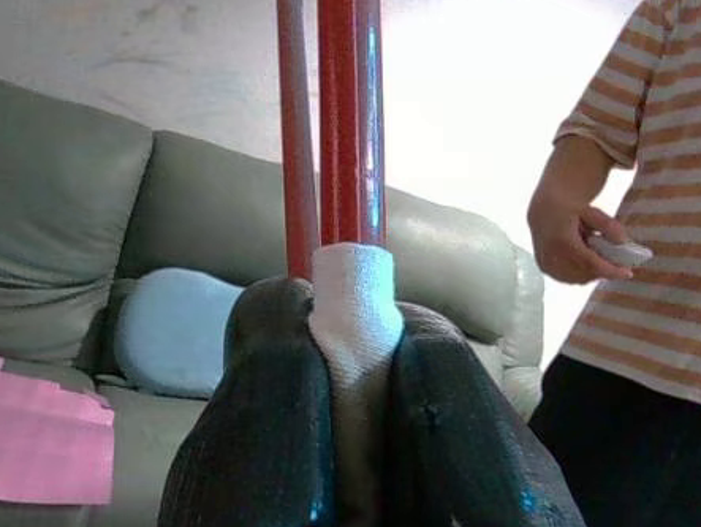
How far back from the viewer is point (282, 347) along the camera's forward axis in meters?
0.07

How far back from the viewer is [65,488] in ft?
2.81

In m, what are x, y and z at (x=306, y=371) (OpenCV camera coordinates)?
(-0.005, 0.012, 0.069)

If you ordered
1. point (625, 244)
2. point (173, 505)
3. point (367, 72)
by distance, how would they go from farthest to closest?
point (625, 244) → point (367, 72) → point (173, 505)

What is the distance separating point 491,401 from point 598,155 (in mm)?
979

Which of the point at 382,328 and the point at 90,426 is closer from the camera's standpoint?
the point at 382,328

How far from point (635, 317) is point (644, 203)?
161mm

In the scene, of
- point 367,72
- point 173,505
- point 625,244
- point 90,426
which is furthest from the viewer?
point 90,426

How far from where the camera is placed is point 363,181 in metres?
0.09

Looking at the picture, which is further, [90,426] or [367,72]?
[90,426]

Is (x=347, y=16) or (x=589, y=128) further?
(x=589, y=128)

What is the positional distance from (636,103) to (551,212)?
0.24 m

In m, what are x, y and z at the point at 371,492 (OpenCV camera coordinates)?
(0.002, 0.026, 0.073)

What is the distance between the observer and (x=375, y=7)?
9.1cm

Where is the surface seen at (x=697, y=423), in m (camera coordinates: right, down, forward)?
(0.446, 0.207, 0.856)

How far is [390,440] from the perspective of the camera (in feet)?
0.24

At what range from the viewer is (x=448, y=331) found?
0.08m

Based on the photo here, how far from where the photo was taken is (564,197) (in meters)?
0.88

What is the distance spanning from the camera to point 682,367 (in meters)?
0.84

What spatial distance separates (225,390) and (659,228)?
0.94 meters

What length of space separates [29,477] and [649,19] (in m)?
1.09

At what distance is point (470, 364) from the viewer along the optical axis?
0.242 feet
